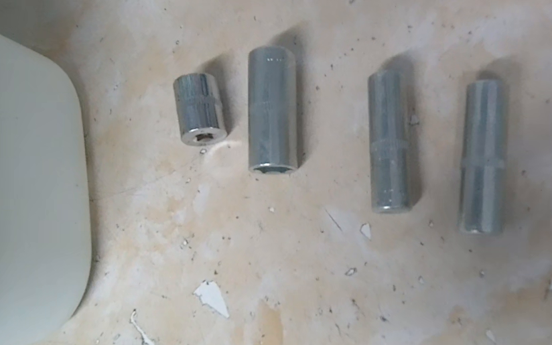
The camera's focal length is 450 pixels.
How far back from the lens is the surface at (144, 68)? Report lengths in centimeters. 24.7 centimeters
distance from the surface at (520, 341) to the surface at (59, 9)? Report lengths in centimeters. 29.1 centimeters
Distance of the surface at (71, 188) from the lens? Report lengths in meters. 0.234 meters
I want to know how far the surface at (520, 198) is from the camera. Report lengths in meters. 0.145 meters
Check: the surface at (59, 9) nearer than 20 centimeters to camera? No
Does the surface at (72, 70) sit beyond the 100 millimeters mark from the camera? Yes
